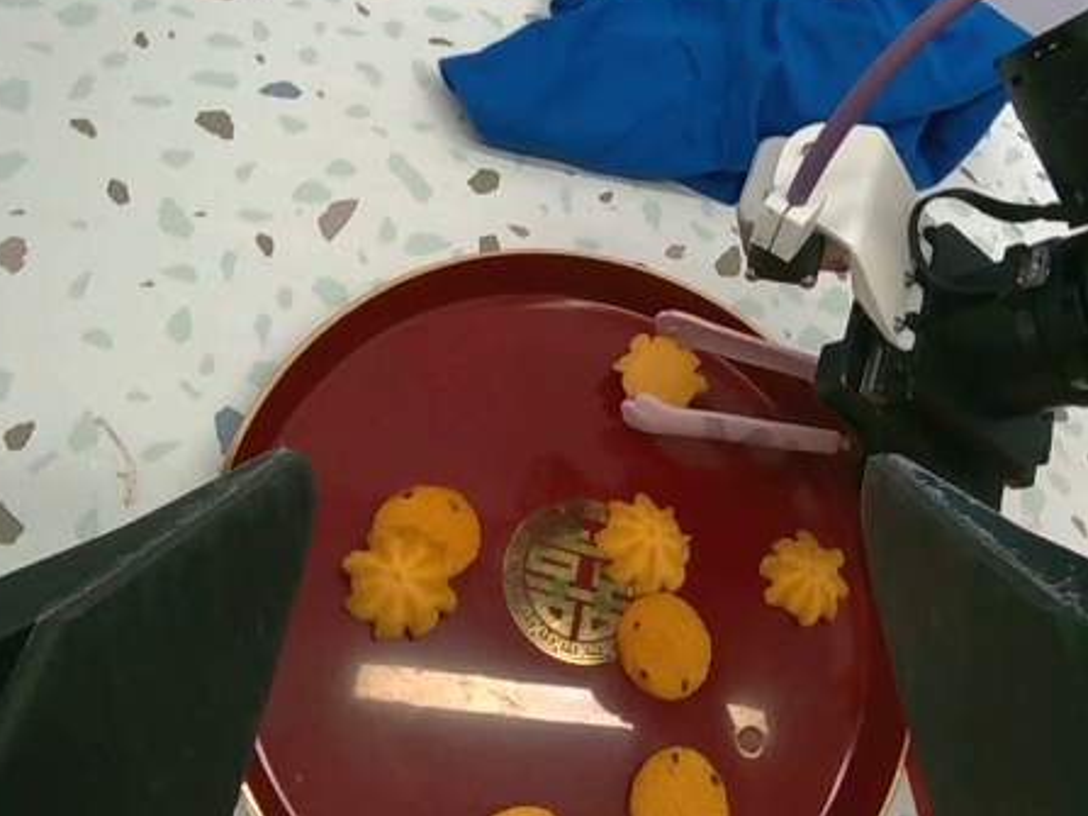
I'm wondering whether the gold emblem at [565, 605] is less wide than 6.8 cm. yes
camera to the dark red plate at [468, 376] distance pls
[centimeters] approximately 43.1 cm
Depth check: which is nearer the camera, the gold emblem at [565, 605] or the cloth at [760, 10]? the gold emblem
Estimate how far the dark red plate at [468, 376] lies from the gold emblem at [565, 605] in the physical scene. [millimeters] approximately 110 mm
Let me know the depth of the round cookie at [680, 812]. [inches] approximately 14.3 in
